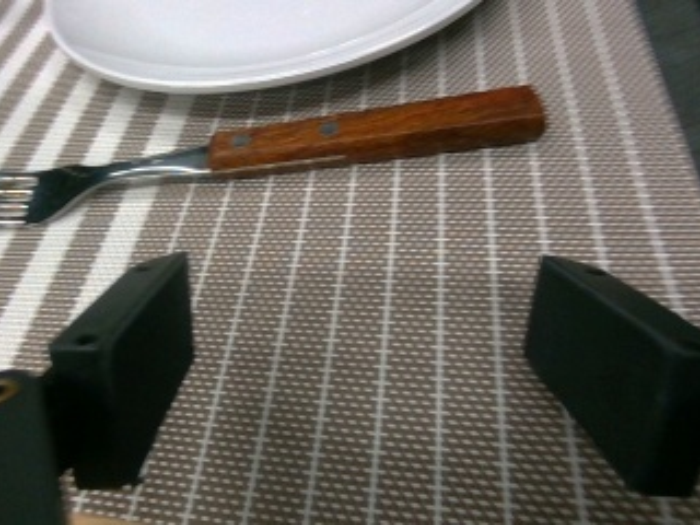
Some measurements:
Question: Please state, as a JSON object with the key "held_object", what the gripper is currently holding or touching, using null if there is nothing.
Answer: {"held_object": null}

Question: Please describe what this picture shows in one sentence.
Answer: The picture shows a fork with a brown wooden handle lying beside a white plate on a striped woven mat, with the black jaws of an open gripper in the foreground.

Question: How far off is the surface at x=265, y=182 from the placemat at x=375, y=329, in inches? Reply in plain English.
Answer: 2.3 inches or so.

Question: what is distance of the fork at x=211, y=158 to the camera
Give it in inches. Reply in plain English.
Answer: Depth: 5.7 inches.

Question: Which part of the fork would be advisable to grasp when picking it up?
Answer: The wooden handle, near its middle.

